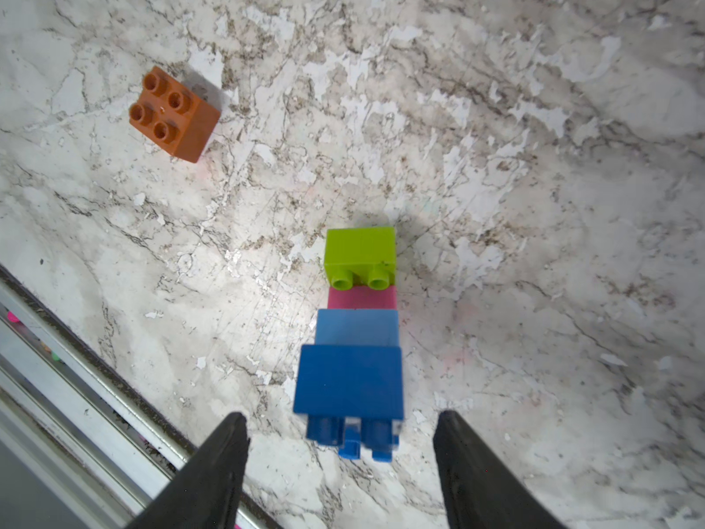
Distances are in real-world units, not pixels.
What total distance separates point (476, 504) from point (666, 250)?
5.94 inches

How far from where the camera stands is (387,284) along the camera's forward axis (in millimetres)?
131

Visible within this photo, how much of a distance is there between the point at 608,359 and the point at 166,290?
246 millimetres

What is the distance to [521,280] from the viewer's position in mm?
156

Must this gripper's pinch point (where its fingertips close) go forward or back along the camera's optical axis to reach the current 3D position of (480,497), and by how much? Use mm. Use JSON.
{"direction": "back", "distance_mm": 23}

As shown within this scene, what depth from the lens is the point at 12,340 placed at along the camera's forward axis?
0.190 meters

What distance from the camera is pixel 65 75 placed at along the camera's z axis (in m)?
0.172

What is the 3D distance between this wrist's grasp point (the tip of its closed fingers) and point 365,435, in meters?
0.014

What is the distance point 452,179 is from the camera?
0.155m

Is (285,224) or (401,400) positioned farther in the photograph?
(285,224)

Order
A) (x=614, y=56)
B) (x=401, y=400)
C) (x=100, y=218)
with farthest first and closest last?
(x=100, y=218), (x=614, y=56), (x=401, y=400)

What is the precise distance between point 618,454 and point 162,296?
0.265 metres

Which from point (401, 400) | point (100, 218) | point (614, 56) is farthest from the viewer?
point (100, 218)

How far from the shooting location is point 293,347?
173mm

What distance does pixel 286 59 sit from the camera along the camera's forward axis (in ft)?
0.518

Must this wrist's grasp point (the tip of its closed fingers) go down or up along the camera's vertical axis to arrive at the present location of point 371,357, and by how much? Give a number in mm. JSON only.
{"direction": "up", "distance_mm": 24}

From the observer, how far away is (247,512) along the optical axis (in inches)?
7.31

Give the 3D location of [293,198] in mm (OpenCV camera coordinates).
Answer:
(-34, -35, 165)

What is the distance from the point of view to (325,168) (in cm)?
16.1

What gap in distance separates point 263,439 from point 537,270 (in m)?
0.180

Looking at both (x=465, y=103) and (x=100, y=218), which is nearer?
(x=465, y=103)

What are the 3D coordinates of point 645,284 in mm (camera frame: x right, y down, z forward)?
(140, 9, 151)

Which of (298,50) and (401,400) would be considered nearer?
(401,400)

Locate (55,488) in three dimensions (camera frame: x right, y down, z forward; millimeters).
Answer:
(-206, 144, 193)

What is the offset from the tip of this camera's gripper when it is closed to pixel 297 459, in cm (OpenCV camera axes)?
(-2.9, 6.1, 8.4)

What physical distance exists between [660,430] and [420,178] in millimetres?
166

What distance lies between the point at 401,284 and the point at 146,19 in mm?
204
